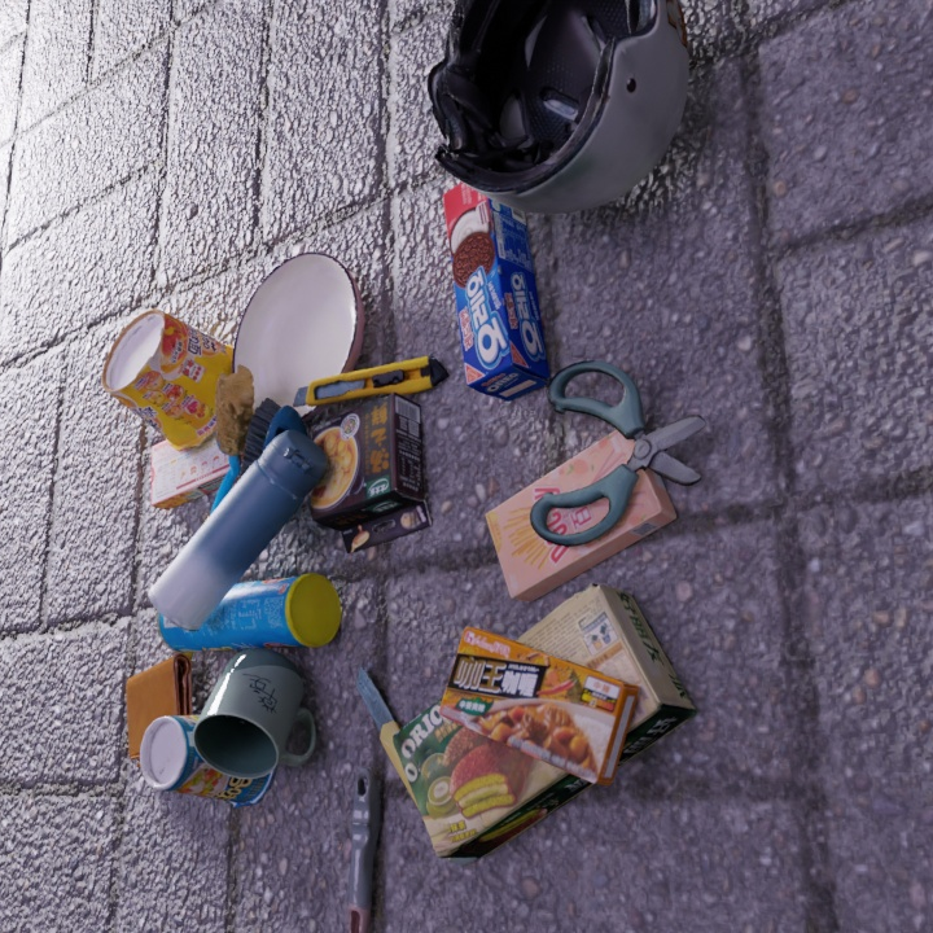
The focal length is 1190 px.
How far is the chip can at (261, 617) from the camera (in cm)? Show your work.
Opposite edges: (157, 619), (342, 612)
Real span across the view ~ 18.9 cm
Span in the image = sqrt((342 - 157)**2 + (619 - 612)**2) = 185 px
Depth = focal length * real span / span in the image = 1190 * 18.9 / 185 = 121.6 cm
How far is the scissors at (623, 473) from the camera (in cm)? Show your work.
Opposite edges: (585, 361), (585, 545)
Real span across the view ~ 14.8 cm
Span in the image = 545 - 361 = 184 px
Depth = focal length * real span / span in the image = 1190 * 14.8 / 184 = 95.7 cm
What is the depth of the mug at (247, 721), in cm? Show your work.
Opposite edges: (254, 648), (254, 777)
Real span across the view ~ 12.4 cm
Span in the image = 777 - 648 = 129 px
Depth = focal length * real span / span in the image = 1190 * 12.4 / 129 = 114.4 cm
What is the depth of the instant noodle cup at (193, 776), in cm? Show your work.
Opposite edges: (139, 748), (272, 775)
Real span across the view ~ 13.5 cm
Span in the image = sqrt((272 - 139)**2 + (775 - 748)**2) = 136 px
Depth = focal length * real span / span in the image = 1190 * 13.5 / 136 = 118.1 cm
